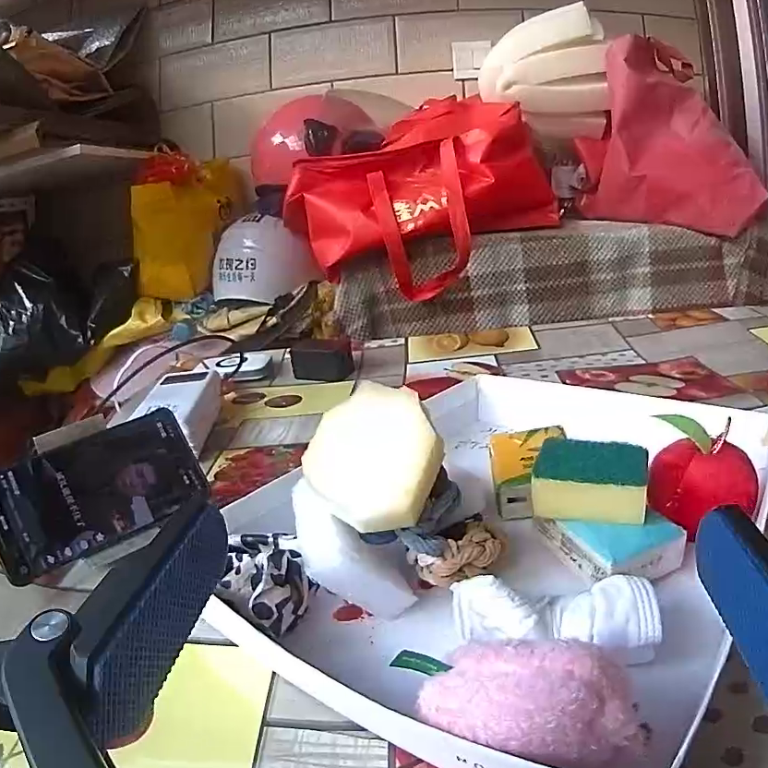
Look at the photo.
**Please work out how wide the yellow-green sponge is. [inches]**
2 inches.

**What is the depth value of the plaid cover, in inches?**
33 inches.

**Estimate the camera's range to the red plush apple at (701, 474). [inches]**
11 inches.

**Could you figure out which of the yellow-green sponge and the plush ball at (547, 702) is farther away?**
The yellow-green sponge.

